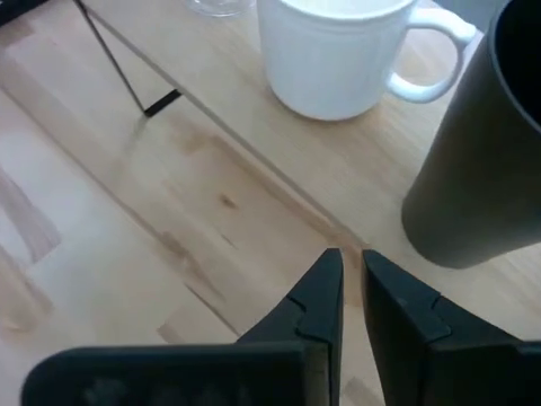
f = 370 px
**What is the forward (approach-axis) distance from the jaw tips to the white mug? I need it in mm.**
92

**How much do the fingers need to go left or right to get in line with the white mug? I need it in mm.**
left 9

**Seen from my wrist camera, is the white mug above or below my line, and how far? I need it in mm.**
up 61

